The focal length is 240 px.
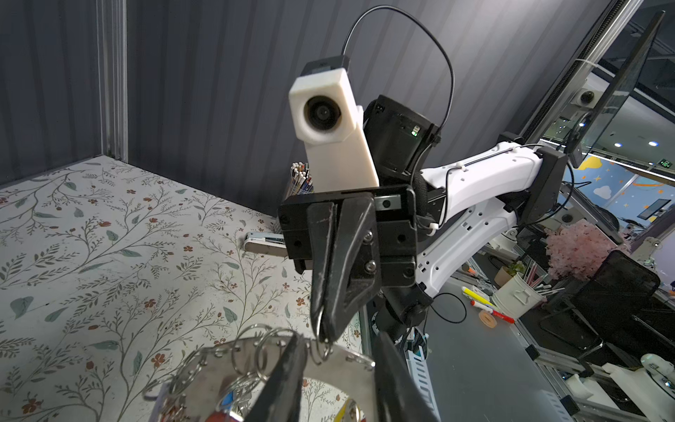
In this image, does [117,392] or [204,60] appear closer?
[117,392]

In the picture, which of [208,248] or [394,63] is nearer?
[208,248]

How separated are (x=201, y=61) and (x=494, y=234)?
72.0 cm

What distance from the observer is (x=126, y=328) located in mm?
333

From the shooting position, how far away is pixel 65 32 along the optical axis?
18.28 inches

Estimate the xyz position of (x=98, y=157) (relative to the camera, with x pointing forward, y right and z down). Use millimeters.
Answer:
(590, -596, -125)

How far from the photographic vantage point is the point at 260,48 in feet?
1.82

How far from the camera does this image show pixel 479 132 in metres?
0.63

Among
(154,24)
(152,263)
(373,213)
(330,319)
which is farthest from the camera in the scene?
(154,24)

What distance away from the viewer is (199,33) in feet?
1.78

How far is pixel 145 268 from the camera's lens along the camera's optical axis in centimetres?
41.3

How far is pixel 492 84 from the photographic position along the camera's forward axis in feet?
1.91

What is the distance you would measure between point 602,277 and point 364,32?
2.98m

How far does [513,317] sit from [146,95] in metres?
1.21

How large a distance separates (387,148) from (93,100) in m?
0.74

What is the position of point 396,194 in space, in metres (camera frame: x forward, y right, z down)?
(0.175, 0.043, -0.011)

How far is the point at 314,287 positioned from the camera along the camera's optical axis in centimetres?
11.8
